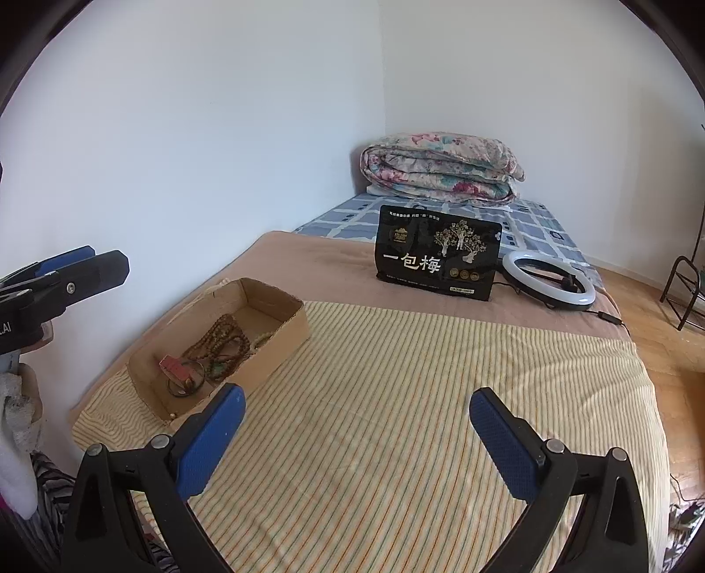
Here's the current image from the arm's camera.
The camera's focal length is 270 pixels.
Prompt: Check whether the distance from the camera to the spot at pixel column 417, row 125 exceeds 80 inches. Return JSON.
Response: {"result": false}

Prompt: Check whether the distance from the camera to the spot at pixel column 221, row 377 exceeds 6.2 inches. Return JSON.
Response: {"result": true}

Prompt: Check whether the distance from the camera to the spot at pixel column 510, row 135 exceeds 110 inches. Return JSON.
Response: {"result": false}

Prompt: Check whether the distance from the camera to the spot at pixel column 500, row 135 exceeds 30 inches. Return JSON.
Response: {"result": true}

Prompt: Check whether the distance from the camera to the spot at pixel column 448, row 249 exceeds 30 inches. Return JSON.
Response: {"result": false}

